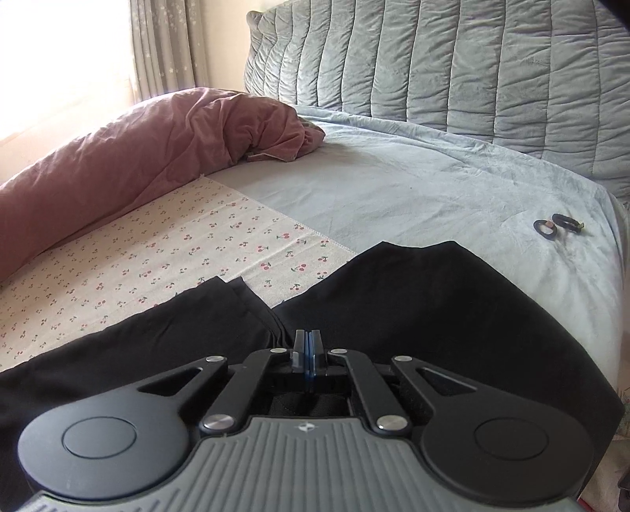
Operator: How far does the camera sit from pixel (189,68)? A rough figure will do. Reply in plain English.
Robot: Maybe 175 centimeters.
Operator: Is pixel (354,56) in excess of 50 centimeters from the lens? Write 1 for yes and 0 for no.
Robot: 1
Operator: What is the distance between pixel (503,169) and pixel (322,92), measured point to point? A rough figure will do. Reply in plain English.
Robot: The distance is about 71 centimeters.
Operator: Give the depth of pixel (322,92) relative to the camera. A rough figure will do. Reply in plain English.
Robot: Pixel (322,92) sits about 94 centimeters away.
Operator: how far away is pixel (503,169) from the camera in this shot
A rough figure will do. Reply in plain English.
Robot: That's 52 centimeters.
